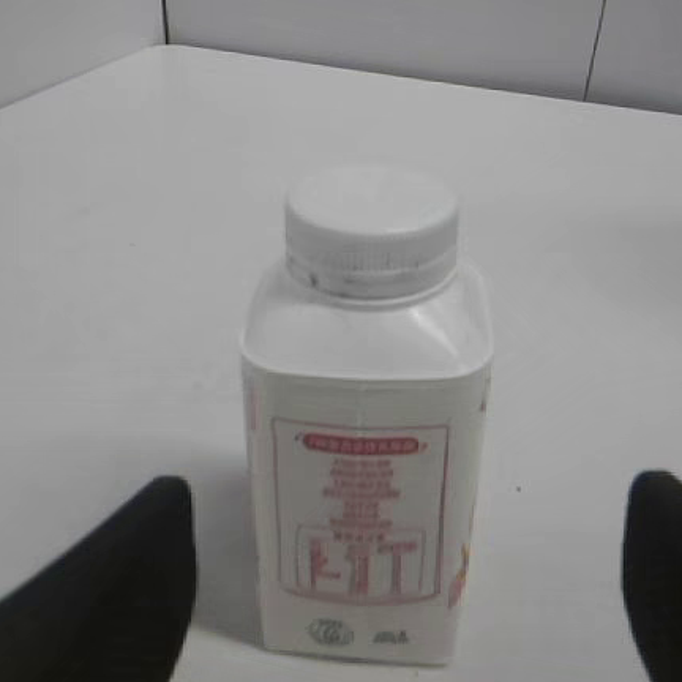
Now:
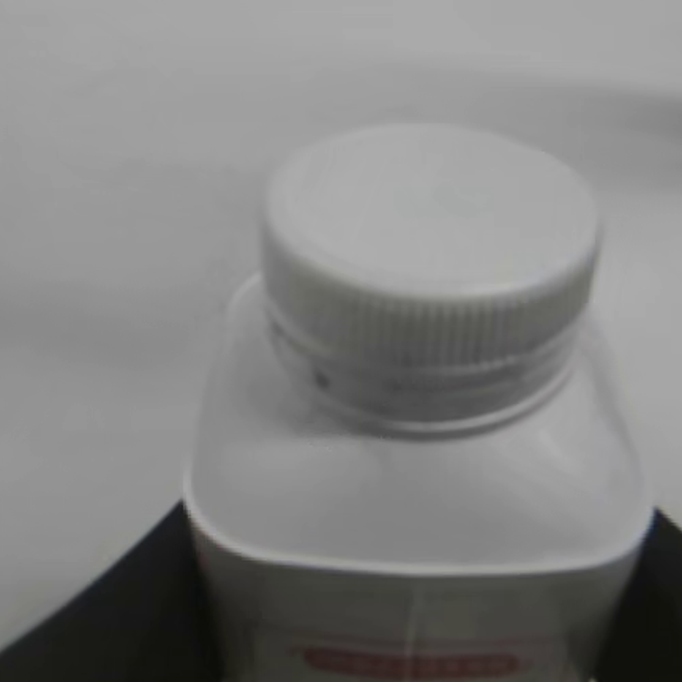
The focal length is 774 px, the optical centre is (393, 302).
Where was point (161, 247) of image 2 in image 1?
[89, 378]
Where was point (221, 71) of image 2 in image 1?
[220, 201]
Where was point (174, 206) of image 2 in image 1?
[120, 335]
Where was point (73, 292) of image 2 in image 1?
out of view
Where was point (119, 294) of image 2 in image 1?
[24, 427]
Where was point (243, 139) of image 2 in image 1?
[216, 270]
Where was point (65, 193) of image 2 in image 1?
[17, 315]
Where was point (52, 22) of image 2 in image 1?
[76, 147]
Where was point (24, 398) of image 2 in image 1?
out of view
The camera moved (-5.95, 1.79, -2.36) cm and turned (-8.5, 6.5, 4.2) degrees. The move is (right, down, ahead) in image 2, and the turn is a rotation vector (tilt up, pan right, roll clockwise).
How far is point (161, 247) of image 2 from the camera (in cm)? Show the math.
In image 1: (89, 378)
Lens distortion: small
Without the rotation = (89, 378) rotated by (8.5, -6.5, -4.2) degrees = (-13, 290)
Disparity in x = -13 - 161 = -174 px
Pixels from centre = -13 - 393 = -406 px
Depth = (focal length * move right - pixels from centre * move ahead) / disparity = (774 * (-5.95) - (-406) * (-2.36)) / (-174) = (-4605.3 - 958.16) / (-174) = -5563.46 / (-174) = 32.0 cm
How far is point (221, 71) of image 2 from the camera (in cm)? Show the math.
In image 1: (220, 201)
Lens distortion: small
Without the rotation = (220, 201) rotated by (8.5, -6.5, -4.2) degrees = (106, 93)
Disparity in x = 106 - 221 = -115 px
Pixels from centre = 106 - 393 = -287 px
Depth = (focal length * move right - pixels from centre * move ahead) / disparity = (774 * (-5.95) - (-287) * (-2.36)) / (-115) = (-4605.3 - 677.32) / (-115) = -5282.62 / (-115) = 45.9 cm
